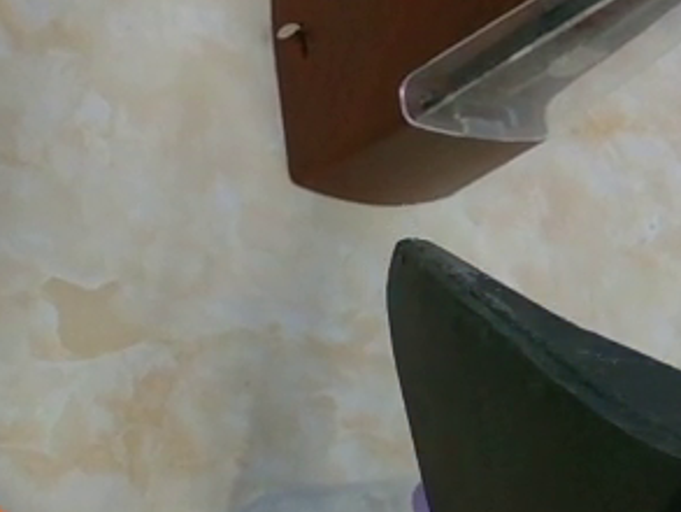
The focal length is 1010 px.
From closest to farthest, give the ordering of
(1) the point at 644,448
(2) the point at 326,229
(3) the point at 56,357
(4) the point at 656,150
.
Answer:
(1) the point at 644,448 < (3) the point at 56,357 < (2) the point at 326,229 < (4) the point at 656,150

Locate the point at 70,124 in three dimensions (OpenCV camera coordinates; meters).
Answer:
(-0.102, -0.049, 0.371)

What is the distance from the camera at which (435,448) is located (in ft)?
0.450

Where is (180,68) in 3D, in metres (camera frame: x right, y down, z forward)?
(-0.065, -0.077, 0.408)

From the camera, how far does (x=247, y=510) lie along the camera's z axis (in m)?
0.386

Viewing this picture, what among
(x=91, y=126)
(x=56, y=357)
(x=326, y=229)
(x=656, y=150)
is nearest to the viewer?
(x=56, y=357)

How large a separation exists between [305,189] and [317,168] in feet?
0.059

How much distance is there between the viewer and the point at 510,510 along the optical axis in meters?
0.114

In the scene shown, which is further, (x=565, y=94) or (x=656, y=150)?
(x=656, y=150)

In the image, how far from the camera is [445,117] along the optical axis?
0.398m

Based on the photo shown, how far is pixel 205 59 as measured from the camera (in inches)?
16.43

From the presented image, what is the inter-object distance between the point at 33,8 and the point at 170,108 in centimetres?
6.9

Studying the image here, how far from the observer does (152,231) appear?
384 millimetres

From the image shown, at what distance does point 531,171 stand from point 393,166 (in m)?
0.126

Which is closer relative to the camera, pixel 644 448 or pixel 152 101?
pixel 644 448

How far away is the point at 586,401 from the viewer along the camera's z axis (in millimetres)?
97

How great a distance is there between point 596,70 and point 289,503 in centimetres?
19.5

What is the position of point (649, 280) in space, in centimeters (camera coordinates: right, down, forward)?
(15.1, 1.0, 56.0)

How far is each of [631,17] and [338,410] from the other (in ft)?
0.601

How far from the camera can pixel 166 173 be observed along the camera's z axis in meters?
0.394

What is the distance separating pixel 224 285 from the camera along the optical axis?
0.400 m

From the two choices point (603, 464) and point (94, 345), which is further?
point (94, 345)

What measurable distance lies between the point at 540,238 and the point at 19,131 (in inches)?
10.50
